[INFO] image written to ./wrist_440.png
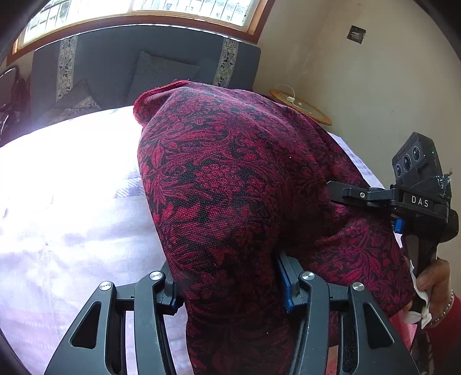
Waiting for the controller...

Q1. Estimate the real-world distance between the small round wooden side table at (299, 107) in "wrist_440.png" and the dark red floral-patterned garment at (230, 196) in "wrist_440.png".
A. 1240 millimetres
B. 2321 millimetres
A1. A.

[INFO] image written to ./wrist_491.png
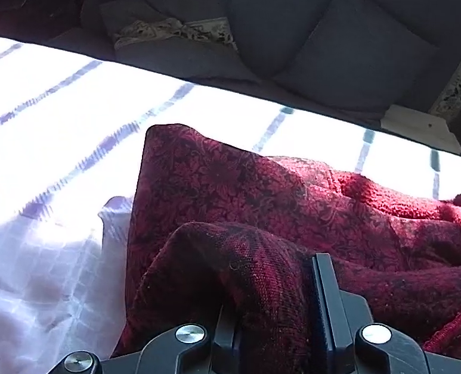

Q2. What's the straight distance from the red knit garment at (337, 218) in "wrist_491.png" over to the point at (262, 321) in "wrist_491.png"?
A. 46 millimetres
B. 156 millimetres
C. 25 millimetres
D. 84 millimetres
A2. B.

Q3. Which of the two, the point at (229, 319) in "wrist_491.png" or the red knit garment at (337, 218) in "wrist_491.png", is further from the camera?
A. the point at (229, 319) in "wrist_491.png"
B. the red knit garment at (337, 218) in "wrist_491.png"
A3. B.

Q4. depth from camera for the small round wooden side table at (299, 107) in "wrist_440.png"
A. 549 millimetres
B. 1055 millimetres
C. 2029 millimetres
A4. B.

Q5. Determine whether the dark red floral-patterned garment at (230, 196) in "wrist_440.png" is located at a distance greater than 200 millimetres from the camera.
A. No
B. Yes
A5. A.

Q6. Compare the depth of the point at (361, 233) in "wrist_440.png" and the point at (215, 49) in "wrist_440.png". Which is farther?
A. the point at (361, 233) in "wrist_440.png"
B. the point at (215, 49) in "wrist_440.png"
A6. B.

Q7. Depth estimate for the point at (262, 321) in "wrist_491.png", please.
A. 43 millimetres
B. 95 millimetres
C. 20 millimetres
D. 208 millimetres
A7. B.

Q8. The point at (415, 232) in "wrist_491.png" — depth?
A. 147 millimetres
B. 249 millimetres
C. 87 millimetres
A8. B.

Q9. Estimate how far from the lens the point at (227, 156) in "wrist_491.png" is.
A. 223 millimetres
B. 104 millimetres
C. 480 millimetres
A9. A.

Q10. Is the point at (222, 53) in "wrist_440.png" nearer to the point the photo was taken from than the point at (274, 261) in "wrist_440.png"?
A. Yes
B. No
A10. B.

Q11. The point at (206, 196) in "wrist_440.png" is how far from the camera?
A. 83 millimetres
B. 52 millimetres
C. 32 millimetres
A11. A.

